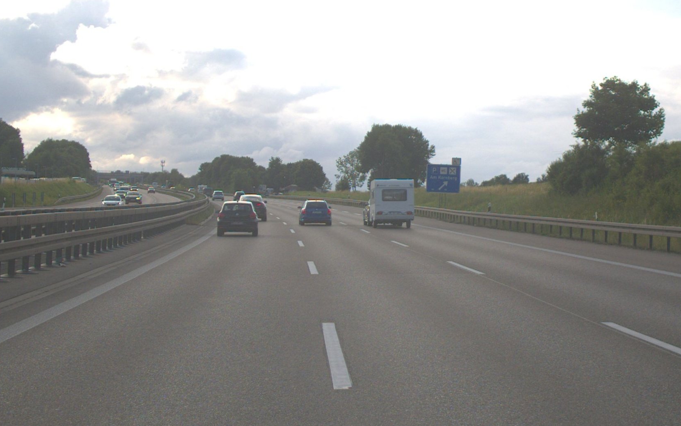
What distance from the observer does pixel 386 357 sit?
13.4 m

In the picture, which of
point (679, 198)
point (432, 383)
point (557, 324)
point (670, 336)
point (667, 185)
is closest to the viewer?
point (432, 383)

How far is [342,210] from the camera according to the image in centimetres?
7708

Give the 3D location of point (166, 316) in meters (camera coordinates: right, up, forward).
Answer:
(-2.23, -1.31, 18.08)

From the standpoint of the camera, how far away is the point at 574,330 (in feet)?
53.5

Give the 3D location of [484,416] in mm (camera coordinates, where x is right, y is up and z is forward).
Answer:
(1004, -1411, 9817)

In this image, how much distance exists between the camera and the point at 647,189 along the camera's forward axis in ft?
224

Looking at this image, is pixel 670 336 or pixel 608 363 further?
pixel 670 336

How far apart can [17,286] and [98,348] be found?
28.3ft

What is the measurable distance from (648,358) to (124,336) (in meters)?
5.67

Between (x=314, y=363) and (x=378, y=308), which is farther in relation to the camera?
(x=378, y=308)

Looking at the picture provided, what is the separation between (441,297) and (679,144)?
53.5 metres

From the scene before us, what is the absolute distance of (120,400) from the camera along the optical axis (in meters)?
10.6

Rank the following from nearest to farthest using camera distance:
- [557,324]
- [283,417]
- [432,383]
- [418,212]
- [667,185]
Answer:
[283,417]
[432,383]
[557,324]
[667,185]
[418,212]

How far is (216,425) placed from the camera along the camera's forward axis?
9.34 metres

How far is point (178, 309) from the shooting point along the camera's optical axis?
61.8ft

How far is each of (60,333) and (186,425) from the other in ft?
21.3

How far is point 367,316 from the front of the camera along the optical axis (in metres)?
18.1

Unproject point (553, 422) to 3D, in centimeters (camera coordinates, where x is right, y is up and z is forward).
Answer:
(145, -142, 954)

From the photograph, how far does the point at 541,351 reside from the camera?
45.9ft

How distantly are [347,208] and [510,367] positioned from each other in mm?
64483

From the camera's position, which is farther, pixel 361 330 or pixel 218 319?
pixel 218 319

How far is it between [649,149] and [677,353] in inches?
2429
